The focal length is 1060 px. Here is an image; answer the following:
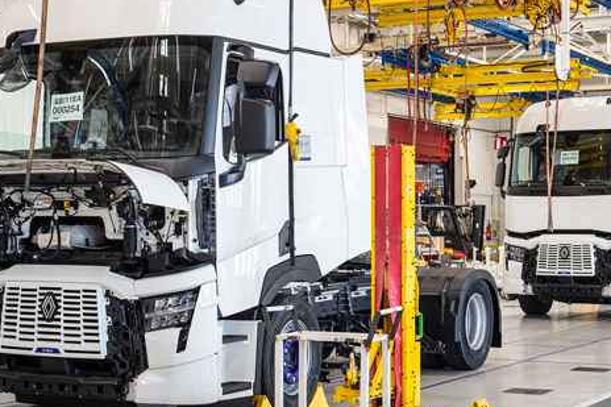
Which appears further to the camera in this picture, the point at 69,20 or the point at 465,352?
the point at 465,352

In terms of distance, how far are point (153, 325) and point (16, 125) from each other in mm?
1707

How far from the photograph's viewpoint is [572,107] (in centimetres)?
1479

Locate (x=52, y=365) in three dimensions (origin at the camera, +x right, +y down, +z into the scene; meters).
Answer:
(-1.58, 1.01, 6.62)

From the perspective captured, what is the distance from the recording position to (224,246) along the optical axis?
6570mm

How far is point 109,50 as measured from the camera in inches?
269

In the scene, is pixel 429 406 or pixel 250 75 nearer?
pixel 250 75

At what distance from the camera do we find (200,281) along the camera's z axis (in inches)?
253

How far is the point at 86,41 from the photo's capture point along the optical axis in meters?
6.91

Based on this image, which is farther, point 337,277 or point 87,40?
point 337,277

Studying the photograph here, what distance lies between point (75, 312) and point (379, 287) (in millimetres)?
1886

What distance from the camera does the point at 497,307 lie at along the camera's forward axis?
10.3 m

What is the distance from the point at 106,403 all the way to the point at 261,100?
2110 mm

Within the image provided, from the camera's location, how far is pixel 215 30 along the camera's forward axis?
6717 millimetres

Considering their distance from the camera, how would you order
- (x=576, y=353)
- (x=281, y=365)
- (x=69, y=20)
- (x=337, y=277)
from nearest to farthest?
(x=281, y=365)
(x=69, y=20)
(x=337, y=277)
(x=576, y=353)

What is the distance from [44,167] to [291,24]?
6.00 feet

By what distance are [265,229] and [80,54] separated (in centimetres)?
166

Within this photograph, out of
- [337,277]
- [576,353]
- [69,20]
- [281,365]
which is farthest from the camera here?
[576,353]

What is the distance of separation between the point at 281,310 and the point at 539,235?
8.56 m

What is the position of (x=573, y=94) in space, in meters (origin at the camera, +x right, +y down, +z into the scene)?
(7.26, -2.96, 28.52)

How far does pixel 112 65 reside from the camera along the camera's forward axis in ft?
22.2

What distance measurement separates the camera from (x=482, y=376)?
9.64 meters

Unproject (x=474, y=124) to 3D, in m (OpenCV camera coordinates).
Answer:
(5.62, -2.62, 35.00)
